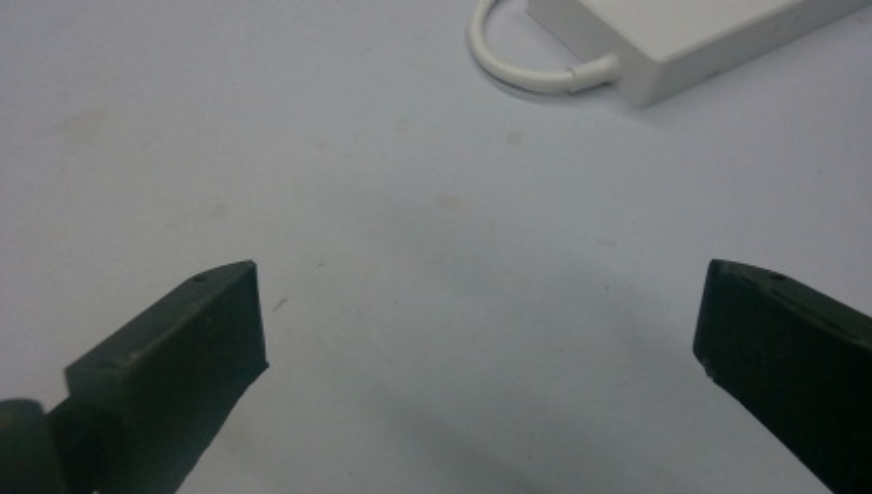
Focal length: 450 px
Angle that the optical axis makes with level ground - 59°
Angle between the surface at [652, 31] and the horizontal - 2°
